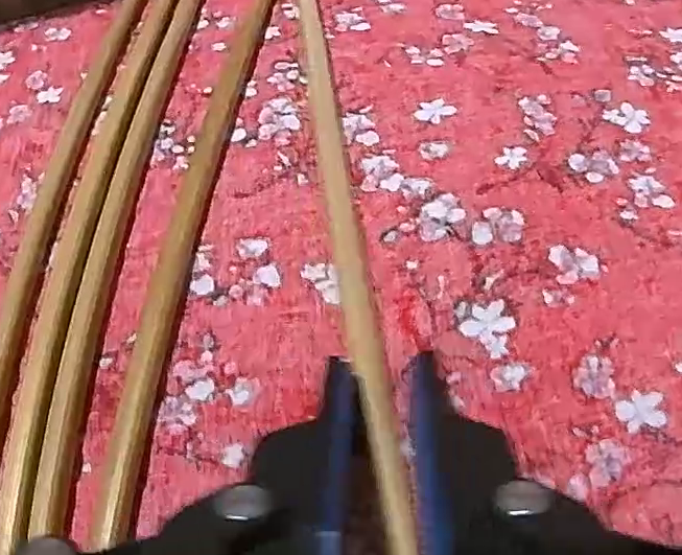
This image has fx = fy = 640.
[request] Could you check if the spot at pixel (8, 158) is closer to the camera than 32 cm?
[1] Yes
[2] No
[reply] [1] Yes
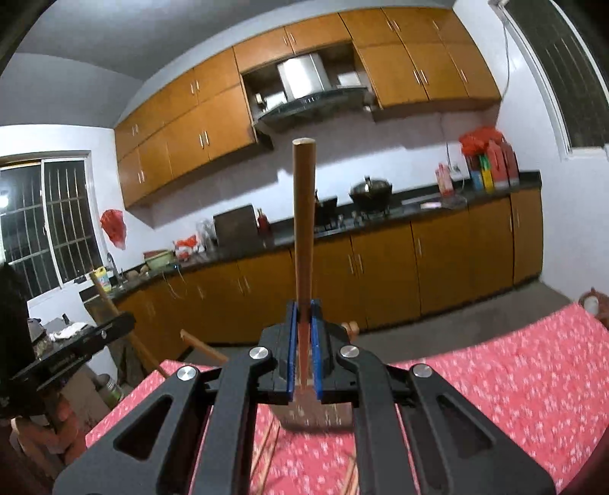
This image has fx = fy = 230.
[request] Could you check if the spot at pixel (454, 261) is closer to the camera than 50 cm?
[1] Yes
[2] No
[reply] [2] No
